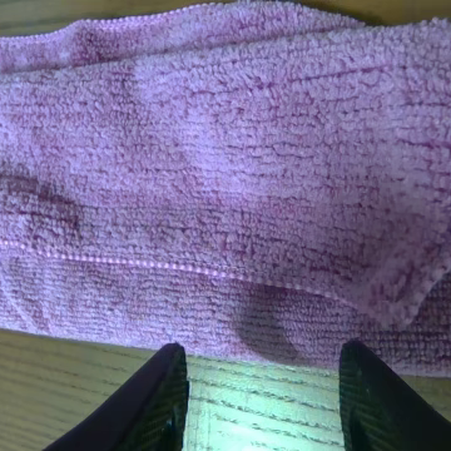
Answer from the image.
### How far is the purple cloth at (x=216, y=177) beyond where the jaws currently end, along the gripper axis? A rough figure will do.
4 cm.

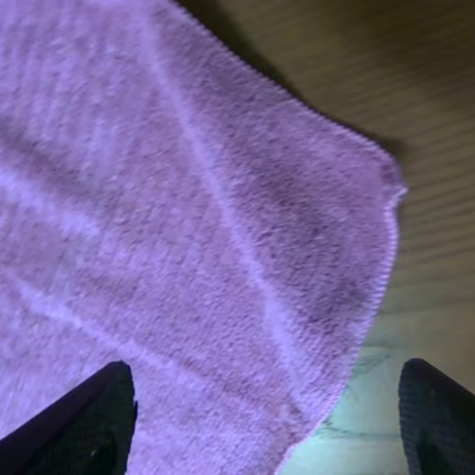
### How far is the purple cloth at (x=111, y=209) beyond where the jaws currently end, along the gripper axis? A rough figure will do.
11 cm.

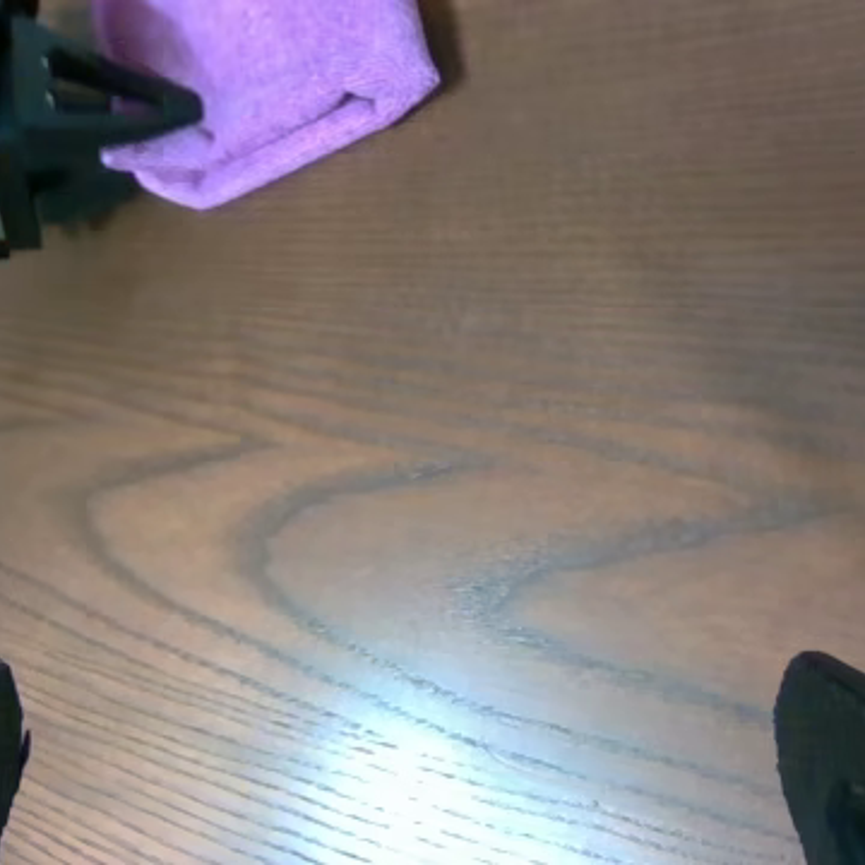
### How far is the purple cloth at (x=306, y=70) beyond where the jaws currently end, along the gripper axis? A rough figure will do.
26 cm.

